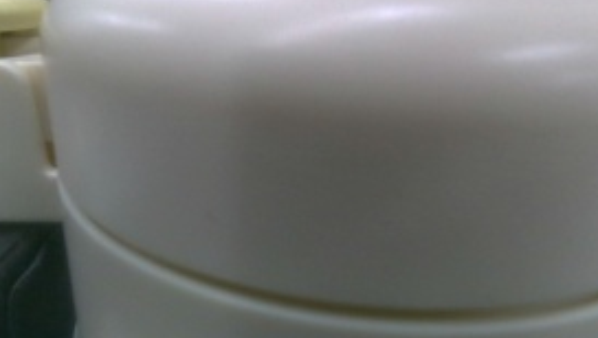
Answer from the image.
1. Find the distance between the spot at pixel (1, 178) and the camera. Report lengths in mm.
approx. 67 mm
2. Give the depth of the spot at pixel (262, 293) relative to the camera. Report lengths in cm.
approx. 5.2 cm
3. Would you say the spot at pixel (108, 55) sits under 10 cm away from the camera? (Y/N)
Y
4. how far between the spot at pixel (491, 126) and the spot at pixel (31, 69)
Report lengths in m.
approx. 0.055 m
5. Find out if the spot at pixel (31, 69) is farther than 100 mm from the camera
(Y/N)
N
